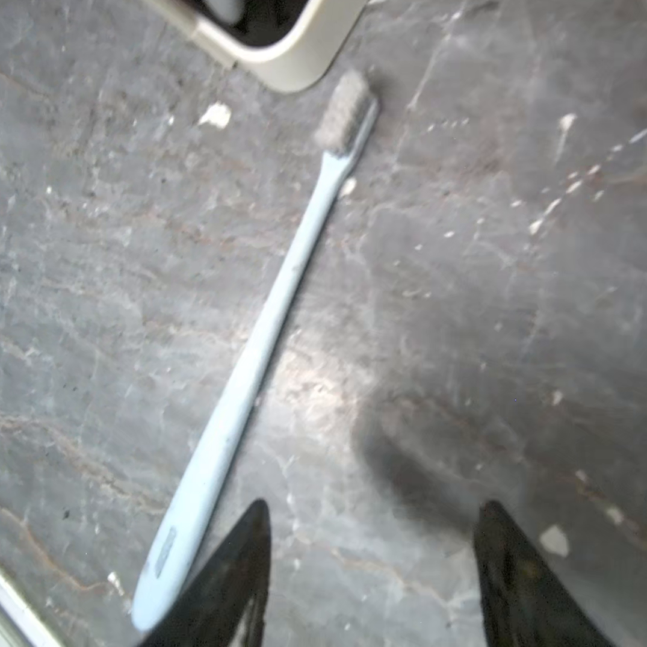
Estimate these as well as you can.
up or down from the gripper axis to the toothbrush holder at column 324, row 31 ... Up.
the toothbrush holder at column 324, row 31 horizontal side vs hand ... Left.
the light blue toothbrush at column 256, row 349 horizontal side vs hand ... Left.
